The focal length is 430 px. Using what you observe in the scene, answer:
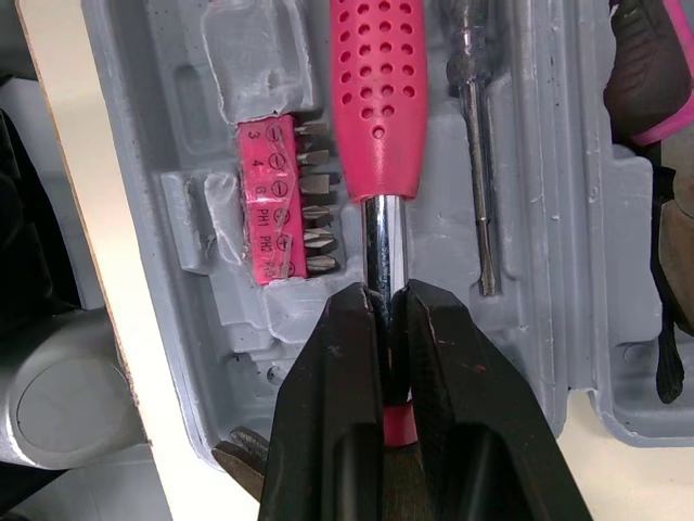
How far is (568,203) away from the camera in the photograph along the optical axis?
4.48 inches

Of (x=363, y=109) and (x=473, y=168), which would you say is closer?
(x=363, y=109)

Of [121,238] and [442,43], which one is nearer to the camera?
[442,43]

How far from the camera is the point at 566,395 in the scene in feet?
0.403

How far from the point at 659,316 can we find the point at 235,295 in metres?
0.125

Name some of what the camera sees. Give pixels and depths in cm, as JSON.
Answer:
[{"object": "hammer", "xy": [373, 98], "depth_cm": 9.2}, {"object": "slim test screwdriver", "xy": [477, 140], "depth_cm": 11.7}, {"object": "pink bit holder", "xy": [275, 223], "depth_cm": 12.4}]

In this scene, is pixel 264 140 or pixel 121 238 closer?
pixel 264 140

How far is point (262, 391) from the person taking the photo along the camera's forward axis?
0.145m

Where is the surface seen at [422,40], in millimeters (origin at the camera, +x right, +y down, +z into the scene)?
(17, -49, 94)

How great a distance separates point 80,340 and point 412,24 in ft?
0.818

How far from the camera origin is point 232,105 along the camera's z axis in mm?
119

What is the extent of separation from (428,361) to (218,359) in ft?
0.313

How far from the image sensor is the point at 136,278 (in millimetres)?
152

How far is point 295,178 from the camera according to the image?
0.398 feet

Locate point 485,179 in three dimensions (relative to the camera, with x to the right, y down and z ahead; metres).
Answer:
(0.039, -0.023, 0.119)

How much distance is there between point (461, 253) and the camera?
0.402ft

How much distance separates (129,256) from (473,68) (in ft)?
0.421

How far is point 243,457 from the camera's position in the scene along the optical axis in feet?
0.296
